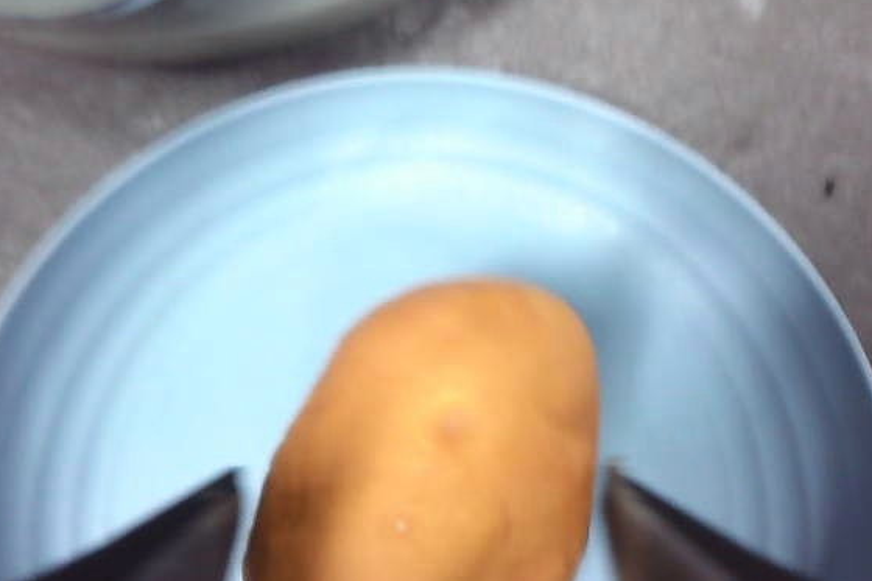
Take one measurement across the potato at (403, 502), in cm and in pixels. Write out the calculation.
Real size ≈ 5.5 cm
Endpoints: (260, 502), (592, 502)
Size in the image = 592 - 260 = 332 px
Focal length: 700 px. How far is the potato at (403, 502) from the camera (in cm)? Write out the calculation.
Depth = focal length · real size / size in the image = 700 · 5.5 / 332 = 11.6 cm
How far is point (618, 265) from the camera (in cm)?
17.0
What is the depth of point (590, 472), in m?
0.12
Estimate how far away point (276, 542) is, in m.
0.11
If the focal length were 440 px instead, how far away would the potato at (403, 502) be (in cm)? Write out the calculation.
Depth = focal length · real size / size in the image = 440 · 5.5 / 332 = 7.3 cm
